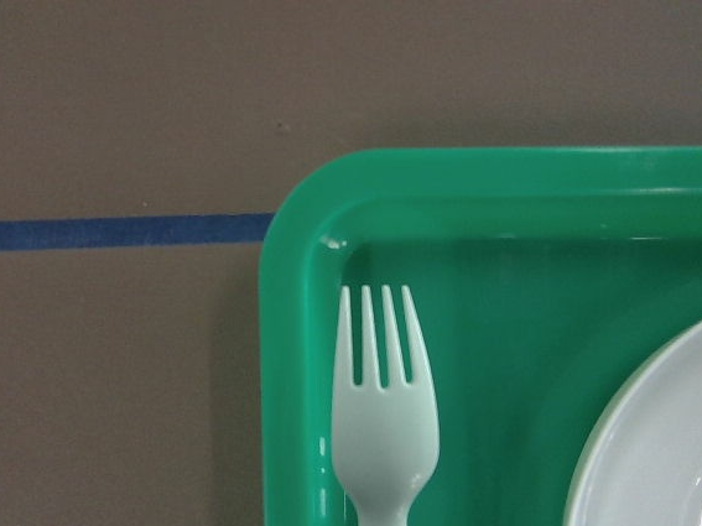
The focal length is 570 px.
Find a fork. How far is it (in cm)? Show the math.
Position in the image: (383, 427)
Opposite edges: (331, 439), (438, 439)
Span in pixels = 438 − 331 = 107 px
True span ≈ 2.6 cm
Distance = focal length × true span / span in pixels = 570 × 2.6 / 107 = 13.9 cm
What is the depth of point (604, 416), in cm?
18.5
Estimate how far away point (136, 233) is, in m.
0.197
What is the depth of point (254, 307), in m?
0.200
